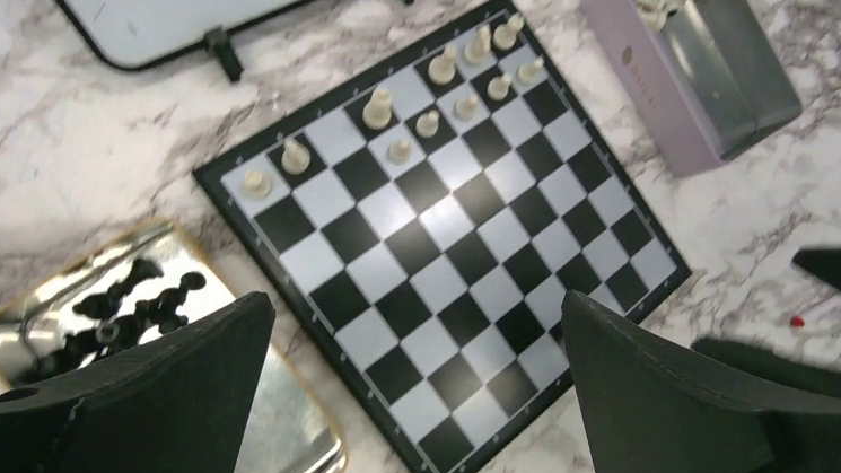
Input: Does the end effector need a leftward or rightward shift to align with the board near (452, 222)?
[A] left
[B] right
Output: [B]
Input: How far past the fingertips, in the pointing direction, is the board?
[A] 60.5 inches
[B] 13.5 inches
[C] 28.6 inches
[D] 6.4 inches
Output: [D]
